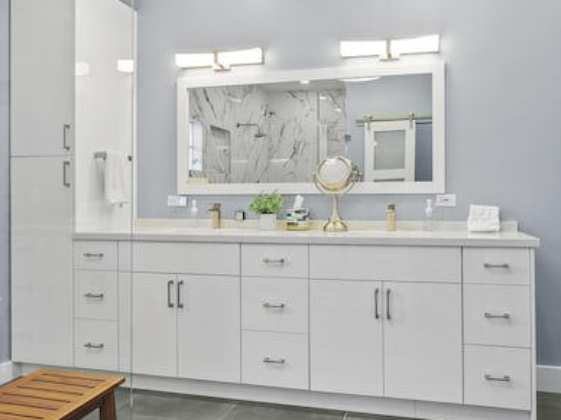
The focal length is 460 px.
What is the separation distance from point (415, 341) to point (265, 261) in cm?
86

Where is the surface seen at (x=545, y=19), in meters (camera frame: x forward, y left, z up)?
(2.44, -1.51, 1.09)

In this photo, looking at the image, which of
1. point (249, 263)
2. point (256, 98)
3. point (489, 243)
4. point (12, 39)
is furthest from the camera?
point (256, 98)

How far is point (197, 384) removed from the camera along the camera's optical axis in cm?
268

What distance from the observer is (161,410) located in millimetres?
2531

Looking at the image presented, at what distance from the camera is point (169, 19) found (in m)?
3.23

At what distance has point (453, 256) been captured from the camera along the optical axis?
7.05 ft

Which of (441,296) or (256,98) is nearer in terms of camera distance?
(441,296)

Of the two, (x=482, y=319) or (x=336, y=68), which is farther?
(x=336, y=68)

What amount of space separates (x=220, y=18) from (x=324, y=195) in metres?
1.40

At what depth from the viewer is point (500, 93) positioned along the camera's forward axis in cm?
254

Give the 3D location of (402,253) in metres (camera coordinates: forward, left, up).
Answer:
(2.24, -0.61, -0.21)

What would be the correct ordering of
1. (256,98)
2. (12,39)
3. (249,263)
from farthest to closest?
(256,98) → (249,263) → (12,39)

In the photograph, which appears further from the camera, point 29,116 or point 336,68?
point 336,68

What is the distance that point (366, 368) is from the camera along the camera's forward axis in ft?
7.55

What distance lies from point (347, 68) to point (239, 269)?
139 cm

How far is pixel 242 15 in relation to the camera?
3.06 m

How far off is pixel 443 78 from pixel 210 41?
5.16ft

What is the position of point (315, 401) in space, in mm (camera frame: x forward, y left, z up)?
(2450, -193, -998)

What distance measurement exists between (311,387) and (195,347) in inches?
26.4

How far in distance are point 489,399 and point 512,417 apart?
0.15 meters

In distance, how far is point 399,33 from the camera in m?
2.72

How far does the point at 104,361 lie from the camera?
192 centimetres
